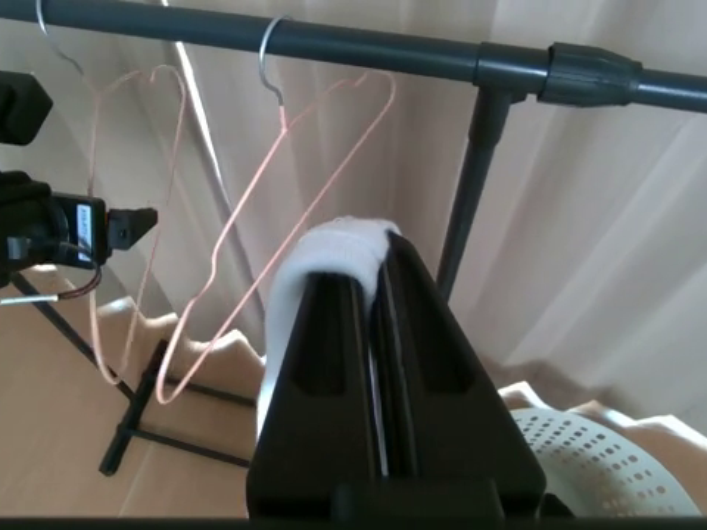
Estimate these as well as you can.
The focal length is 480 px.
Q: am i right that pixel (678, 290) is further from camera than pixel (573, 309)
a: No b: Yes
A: a
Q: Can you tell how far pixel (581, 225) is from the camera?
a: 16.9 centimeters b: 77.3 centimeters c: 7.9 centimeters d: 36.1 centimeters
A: b
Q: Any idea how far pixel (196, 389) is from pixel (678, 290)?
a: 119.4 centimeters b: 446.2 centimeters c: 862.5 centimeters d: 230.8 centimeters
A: a
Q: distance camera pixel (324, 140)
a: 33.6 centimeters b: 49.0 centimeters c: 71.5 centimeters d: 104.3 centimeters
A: c
